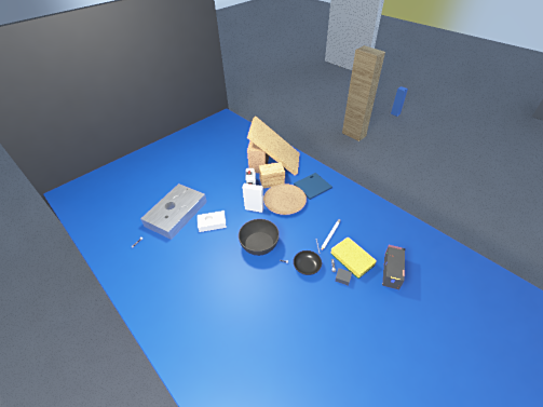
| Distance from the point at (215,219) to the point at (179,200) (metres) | 0.15 meters |
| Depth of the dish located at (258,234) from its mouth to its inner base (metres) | 0.05 meters |
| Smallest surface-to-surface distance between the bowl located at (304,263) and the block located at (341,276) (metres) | 0.05 meters |
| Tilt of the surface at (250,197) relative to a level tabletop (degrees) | 90° |
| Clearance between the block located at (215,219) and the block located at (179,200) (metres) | 0.03 meters |
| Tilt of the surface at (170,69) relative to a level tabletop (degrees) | 90° |
